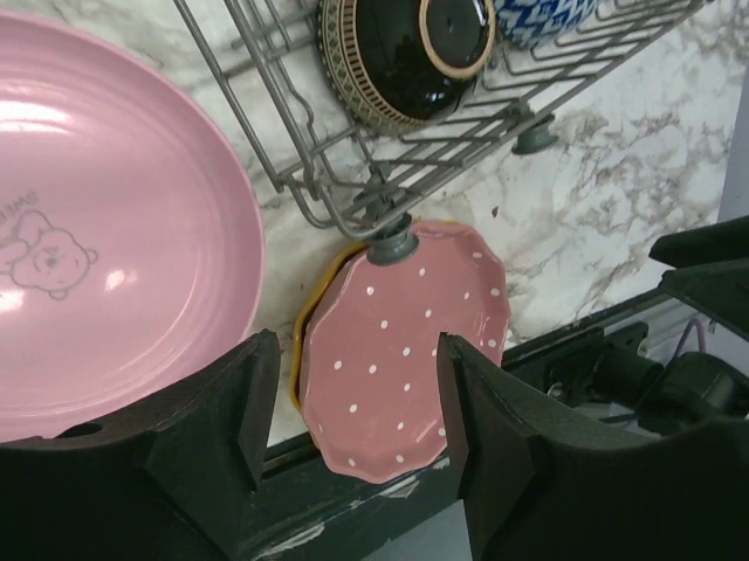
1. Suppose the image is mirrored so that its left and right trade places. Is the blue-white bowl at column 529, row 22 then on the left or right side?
left
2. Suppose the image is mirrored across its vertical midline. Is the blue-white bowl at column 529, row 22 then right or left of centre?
left
